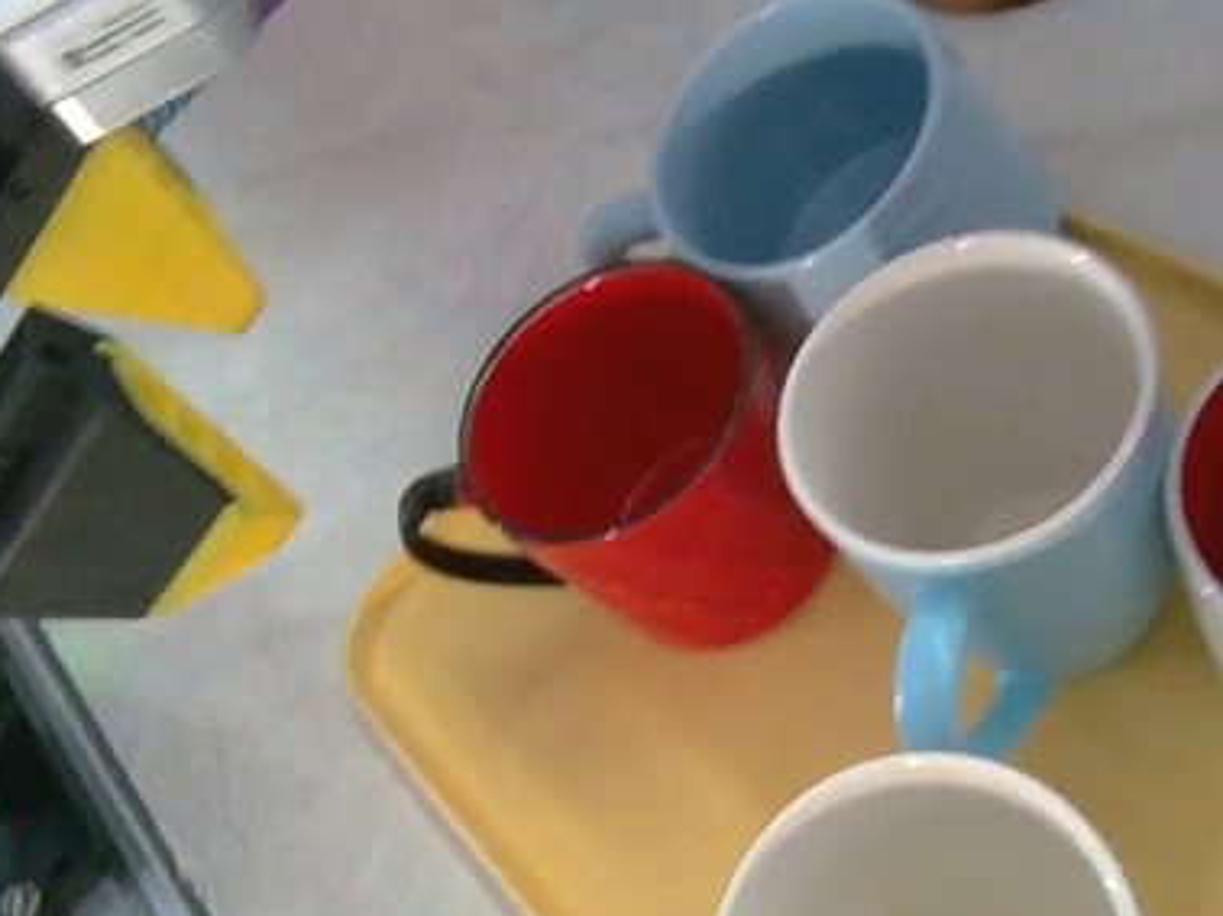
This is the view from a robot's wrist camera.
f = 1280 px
Operator: If the red cup located at x=619, y=412 should be pushed away from the light blue cup located at x=972, y=432, do the fingers go on its right or left side in the camera image?
A: left
B: right
Robot: B
Operator: Suppose the light blue cup located at x=972, y=432 and the red cup located at x=619, y=412 swapped spots. In the image, which side of the light blue cup located at x=972, y=432 would the red cup located at x=619, y=412 then be on: right or left?
A: left
B: right
Robot: B
